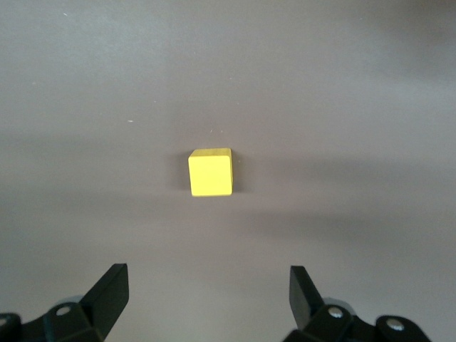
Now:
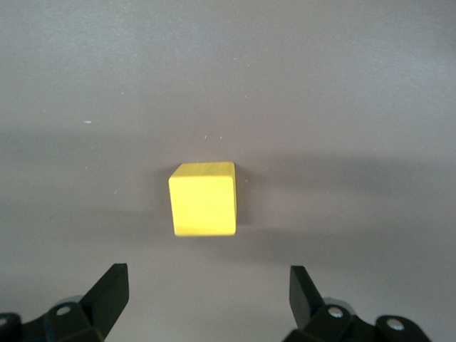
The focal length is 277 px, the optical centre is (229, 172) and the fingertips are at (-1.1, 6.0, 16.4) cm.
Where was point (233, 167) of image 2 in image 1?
[230, 151]
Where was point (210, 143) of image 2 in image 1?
[214, 135]
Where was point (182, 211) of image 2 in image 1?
[197, 179]
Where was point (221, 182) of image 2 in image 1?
[222, 159]
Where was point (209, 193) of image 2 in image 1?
[214, 167]
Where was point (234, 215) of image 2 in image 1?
[230, 182]
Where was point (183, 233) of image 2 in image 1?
[197, 194]
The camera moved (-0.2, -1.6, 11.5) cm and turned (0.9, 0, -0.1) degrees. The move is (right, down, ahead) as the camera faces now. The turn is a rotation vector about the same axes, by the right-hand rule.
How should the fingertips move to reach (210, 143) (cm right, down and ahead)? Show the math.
Same point in image 1: (214, 135)
Lens distortion: small
With the camera's turn undone = (214, 135) rotated by (-0.9, 0, 0.1) degrees = (214, 139)
Disparity in x = 214 - 210 = 4 px, too small to triangulate
Estimated depth: about 24.9 cm
Right of the camera = (x - centre x) * depth / focal length = (210 - 229) * 24.9 / 277 = -1.7 cm
Down from the camera = (y - centre y) * depth / focal length = (143 - 172) * 24.9 / 277 = -2.6 cm
From the fingertips = (right, down, depth) - fingertips = (-1.7, -2.6, 24.9) - (-1.1, 6.0, 16.4) = (-0.6, -8.6, 8.5) cm
Would the fingertips close on that exact spot? no
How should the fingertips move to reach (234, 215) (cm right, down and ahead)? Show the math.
Same point in image 1: (230, 182)
Lens distortion: small
With the camera's turn undone = (230, 182) rotated by (-0.9, 0, 0.1) degrees = (230, 186)
Disparity in y = 186 - 215 = -29 px
Pixels from centre = 186 - 172 = 14 px
Depth = (focal length * move down - pixels from centre * move ahead) / disparity = (277 * (-1.6) - 14 * 11.5) / (-29) = (-443.2 - 161) / (-29) = -604.2 / (-29) = 20.8 cm
Right of the camera = (x - centre x) * depth / focal length = (234 - 229) * 20.8 / 277 = 0.4 cm
Down from the camera = (y - centre y) * depth / focal length = (215 - 172) * 20.8 / 277 = 3.2 cm
From the fingertips = (right, down, depth) - fingertips = (0.4, 3.2, 20.8) - (-1.1, 6.0, 16.4) = (1.5, -2.8, 4.4) cm
Would the fingertips close on that exact spot? no
